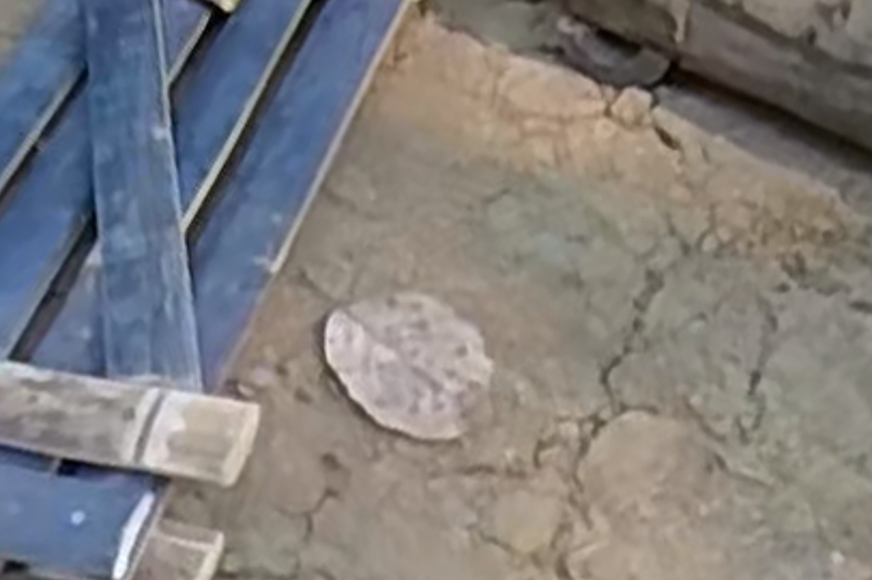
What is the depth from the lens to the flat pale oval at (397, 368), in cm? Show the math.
Opposite edges: (326, 365), (493, 365)
Physical span parallel to the image plane ≈ 7.0 cm
Span in the image = 493 − 326 = 167 px
Focal length ≈ 1480 px
Depth = focal length × physical span / span in the image = 1480 × 7.0 / 167 = 62.0 cm
